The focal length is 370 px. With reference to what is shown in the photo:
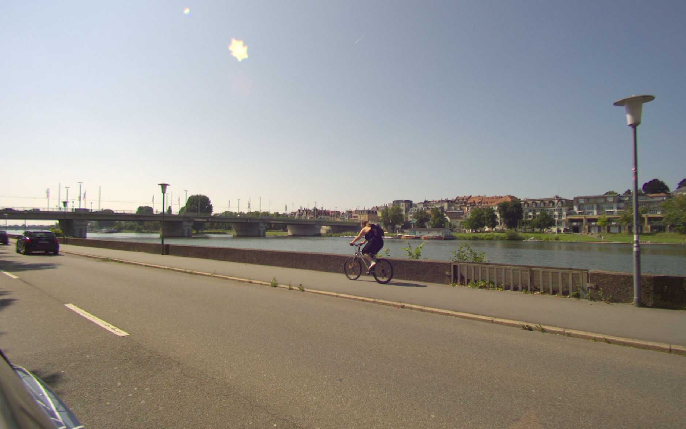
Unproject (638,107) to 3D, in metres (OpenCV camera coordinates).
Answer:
(5.68, -2.00, 7.12)

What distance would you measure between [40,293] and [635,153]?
1288 cm

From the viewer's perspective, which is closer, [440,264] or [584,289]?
[584,289]

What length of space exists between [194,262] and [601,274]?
54.5ft

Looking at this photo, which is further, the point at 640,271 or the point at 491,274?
the point at 491,274

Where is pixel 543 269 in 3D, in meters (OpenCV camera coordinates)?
(4.45, 1.18, 8.22)

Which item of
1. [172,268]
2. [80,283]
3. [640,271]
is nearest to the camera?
[640,271]

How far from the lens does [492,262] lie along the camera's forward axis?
9.18 m

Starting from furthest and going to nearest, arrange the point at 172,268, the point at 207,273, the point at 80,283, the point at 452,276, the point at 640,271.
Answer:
the point at 172,268 > the point at 207,273 > the point at 80,283 > the point at 452,276 > the point at 640,271

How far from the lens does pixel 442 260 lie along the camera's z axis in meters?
10.1

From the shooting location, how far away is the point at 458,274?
9653 millimetres

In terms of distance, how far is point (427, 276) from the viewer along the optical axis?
32.9 feet

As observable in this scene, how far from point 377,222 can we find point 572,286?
15.2 ft

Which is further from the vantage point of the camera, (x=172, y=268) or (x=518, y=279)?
(x=172, y=268)

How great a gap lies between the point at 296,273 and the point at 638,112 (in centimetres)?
999

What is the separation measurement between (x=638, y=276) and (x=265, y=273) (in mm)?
10033

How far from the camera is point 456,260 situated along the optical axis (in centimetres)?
1146

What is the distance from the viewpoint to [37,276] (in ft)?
39.1

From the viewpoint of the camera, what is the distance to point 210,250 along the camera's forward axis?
18093 mm

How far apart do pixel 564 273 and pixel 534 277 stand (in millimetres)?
604

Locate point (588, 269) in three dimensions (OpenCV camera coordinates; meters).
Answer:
(5.19, 1.12, 7.84)

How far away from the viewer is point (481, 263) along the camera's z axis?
11183 mm

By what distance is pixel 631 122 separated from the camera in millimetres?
7191
